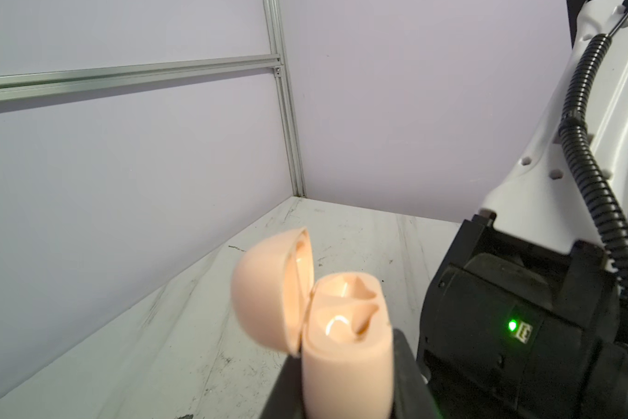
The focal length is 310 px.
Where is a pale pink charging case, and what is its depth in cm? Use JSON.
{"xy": [326, 323], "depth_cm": 7.1}
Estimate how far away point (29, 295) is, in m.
0.478
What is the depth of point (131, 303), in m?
0.615
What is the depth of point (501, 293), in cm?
14.6
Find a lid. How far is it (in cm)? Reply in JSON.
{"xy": [271, 286], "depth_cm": 7.0}
